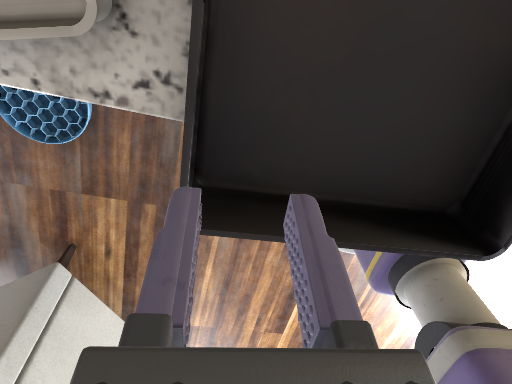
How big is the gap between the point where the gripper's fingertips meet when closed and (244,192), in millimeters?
189

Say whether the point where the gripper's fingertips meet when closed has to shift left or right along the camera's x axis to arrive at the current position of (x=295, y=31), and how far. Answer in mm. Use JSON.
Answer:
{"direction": "right", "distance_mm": 34}

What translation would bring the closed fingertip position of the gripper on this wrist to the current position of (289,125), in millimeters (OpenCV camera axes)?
(34, -64, 163)

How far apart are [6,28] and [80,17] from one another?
5.2 cm

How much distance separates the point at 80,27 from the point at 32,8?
0.225ft

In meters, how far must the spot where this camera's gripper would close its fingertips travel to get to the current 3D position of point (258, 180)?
0.19

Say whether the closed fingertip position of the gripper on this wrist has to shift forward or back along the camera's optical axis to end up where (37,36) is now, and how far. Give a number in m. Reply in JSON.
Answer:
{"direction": "forward", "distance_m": 0.071}

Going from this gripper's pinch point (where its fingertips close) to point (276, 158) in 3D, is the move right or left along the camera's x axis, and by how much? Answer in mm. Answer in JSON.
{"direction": "right", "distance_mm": 24}

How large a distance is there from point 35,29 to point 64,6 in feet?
0.16

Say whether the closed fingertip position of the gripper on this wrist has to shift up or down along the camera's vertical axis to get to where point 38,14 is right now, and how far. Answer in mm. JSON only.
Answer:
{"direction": "up", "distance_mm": 131}

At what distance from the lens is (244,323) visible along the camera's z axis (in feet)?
6.13

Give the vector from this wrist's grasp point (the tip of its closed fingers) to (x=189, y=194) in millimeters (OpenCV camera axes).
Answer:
(-19, -5, -12)

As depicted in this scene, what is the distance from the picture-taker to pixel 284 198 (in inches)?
12.72

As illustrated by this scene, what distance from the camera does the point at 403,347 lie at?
6.885 ft

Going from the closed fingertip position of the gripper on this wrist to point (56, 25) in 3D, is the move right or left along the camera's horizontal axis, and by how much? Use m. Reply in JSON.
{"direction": "left", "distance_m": 0.116}

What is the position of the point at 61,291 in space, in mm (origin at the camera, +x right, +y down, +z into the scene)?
(-745, 381, 1282)

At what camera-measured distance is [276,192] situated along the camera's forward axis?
32.7 cm

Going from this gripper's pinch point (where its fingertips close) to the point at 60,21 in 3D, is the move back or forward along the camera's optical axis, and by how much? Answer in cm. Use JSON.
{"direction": "forward", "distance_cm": 9.7}

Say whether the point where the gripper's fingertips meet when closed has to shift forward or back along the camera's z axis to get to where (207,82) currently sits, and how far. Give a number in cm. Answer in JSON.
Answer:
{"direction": "forward", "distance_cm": 13.8}

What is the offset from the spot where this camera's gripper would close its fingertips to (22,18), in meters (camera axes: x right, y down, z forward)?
(-0.160, -0.128, 0.106)
